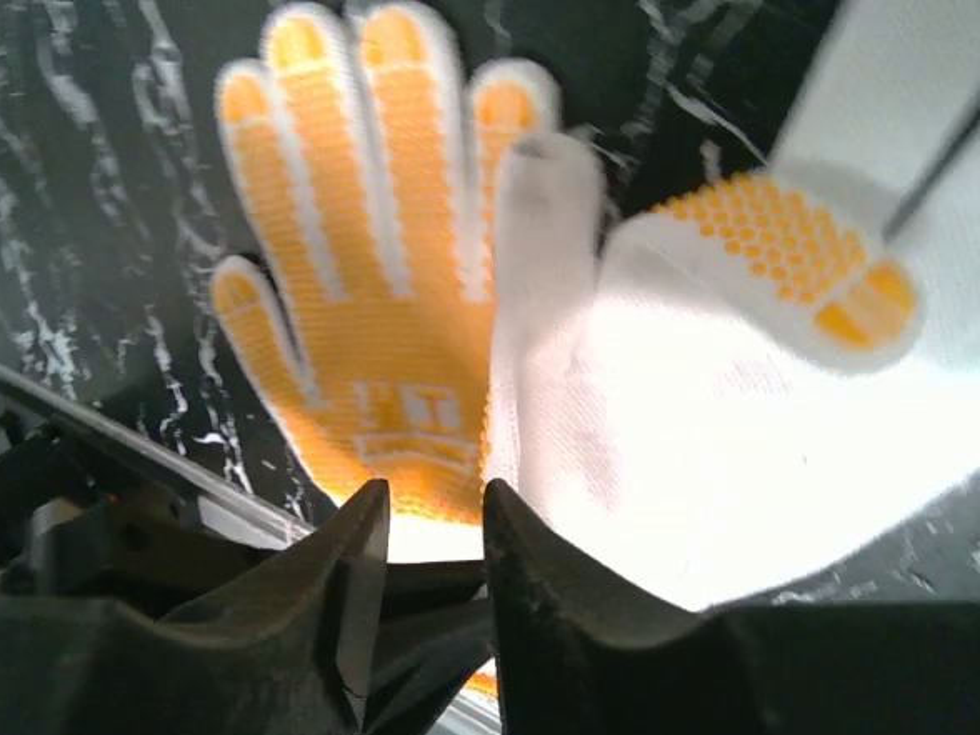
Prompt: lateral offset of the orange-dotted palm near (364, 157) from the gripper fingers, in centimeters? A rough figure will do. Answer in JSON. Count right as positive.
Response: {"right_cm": -2}

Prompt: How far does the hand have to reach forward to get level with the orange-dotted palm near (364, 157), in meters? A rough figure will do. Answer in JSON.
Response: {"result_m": 0.10}

